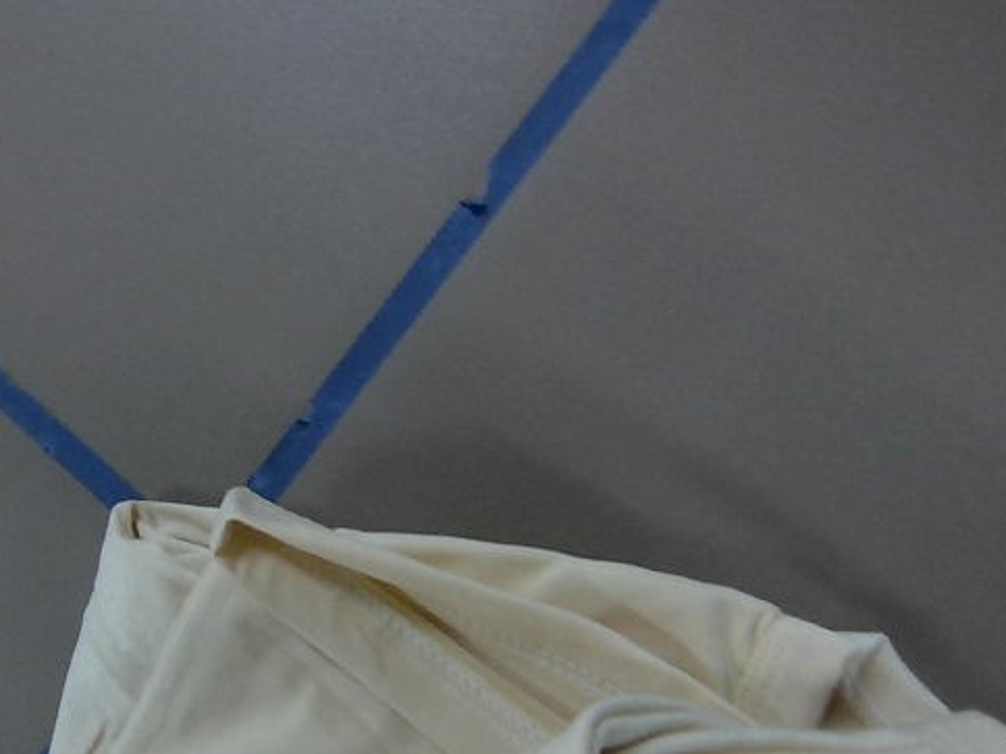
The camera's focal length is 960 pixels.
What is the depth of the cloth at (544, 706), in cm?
24.7
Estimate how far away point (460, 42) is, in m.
0.257
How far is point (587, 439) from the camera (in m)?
0.245
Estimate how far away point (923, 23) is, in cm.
22.9
